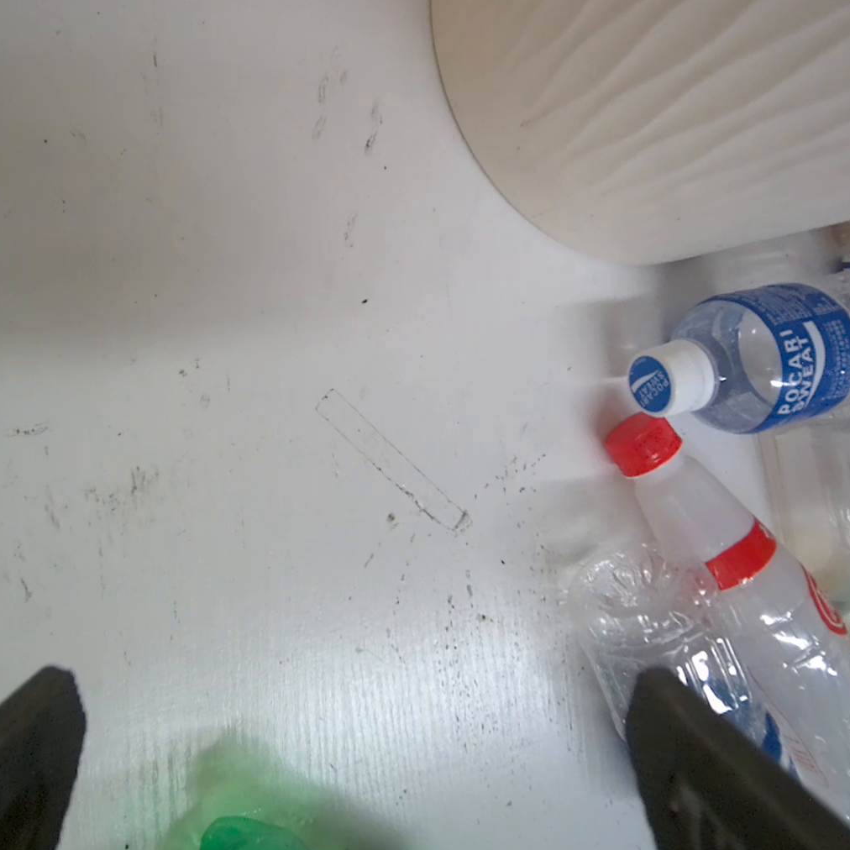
The estimated depth of the labelled bottle at (787, 351) from the camera is 239 mm.
The left/right displacement of the labelled bottle at (787, 351) relative to the tool tip is 183 mm to the right.
